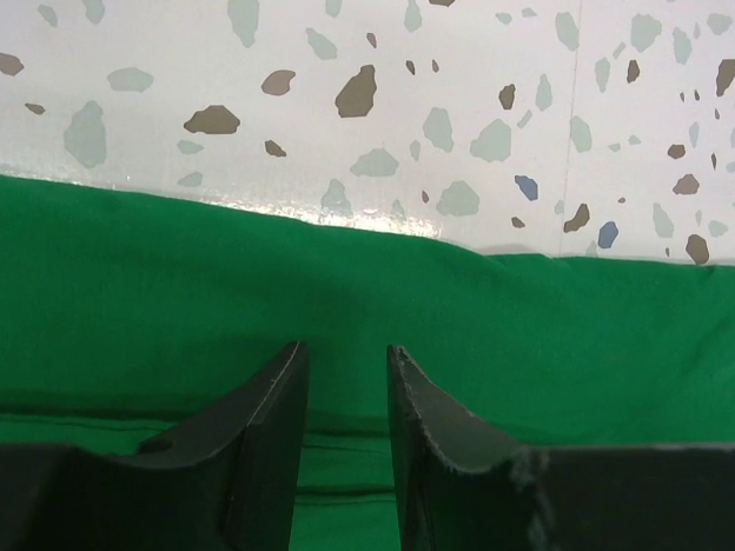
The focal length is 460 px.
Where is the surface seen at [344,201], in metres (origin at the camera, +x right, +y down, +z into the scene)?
(-0.009, -0.030, 0.187)

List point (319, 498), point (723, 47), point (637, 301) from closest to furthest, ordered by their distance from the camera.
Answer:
point (319, 498) → point (637, 301) → point (723, 47)

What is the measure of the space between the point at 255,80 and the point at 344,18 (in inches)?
1.80

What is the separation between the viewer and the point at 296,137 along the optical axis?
0.587 ft

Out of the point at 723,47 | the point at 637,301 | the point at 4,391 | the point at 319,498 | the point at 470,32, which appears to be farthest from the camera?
the point at 723,47

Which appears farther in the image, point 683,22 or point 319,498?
point 683,22

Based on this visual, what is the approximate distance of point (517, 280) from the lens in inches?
7.94

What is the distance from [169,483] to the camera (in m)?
0.044

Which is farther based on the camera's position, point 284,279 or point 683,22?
point 683,22

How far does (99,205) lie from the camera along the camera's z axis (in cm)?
14.8

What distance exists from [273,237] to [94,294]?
0.202 ft

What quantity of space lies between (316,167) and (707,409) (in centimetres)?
25.6

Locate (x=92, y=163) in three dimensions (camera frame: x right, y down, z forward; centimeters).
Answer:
(-9.3, -3.8, 15.5)

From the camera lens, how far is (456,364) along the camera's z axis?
0.196m

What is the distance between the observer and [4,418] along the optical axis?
0.146 m

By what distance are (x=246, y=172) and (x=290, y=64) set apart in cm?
4.6

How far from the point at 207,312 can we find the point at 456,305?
0.098 metres

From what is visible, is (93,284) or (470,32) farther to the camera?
(470,32)

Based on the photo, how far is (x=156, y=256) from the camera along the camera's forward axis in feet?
0.506

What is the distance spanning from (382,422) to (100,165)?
0.142m

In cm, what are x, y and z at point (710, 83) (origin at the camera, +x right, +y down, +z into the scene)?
(19.6, -11.0, 25.8)

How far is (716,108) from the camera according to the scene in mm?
261

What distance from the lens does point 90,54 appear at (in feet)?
0.504
